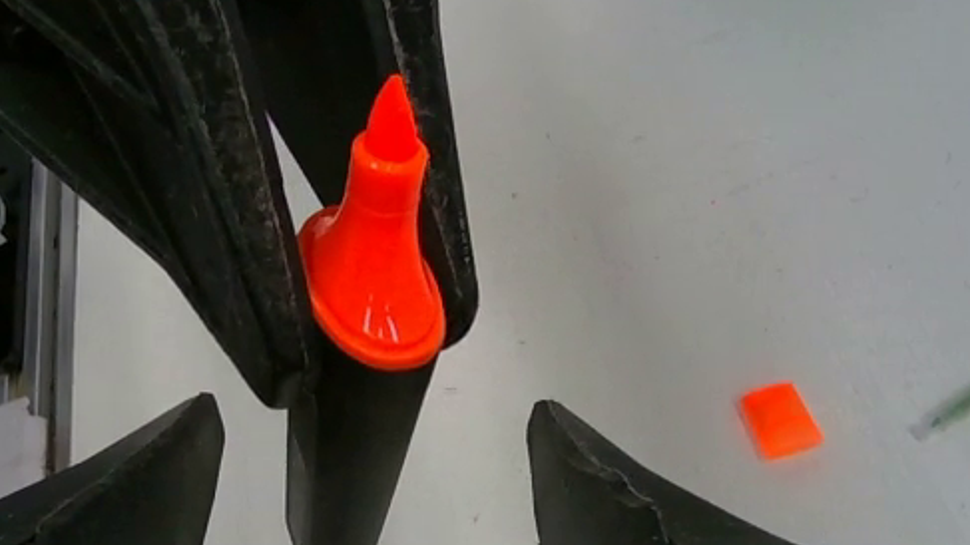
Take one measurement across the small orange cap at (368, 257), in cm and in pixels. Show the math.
Real size ≈ 2.6 cm
Edges: (357, 138), (380, 369)
Apparent size = √((380 − 357)² + (369 − 138)²) = 232 px
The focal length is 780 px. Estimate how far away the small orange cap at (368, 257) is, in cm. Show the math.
Distance = focal length × real size ÷ apparent size = 780 × 2.6 ÷ 232 = 8.7 cm
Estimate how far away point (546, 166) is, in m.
0.455
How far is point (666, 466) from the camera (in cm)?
36.2
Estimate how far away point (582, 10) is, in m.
0.512
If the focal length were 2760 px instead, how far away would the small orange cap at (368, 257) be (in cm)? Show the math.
Distance = focal length × real size ÷ apparent size = 2760 × 2.6 ÷ 232 = 30.9 cm
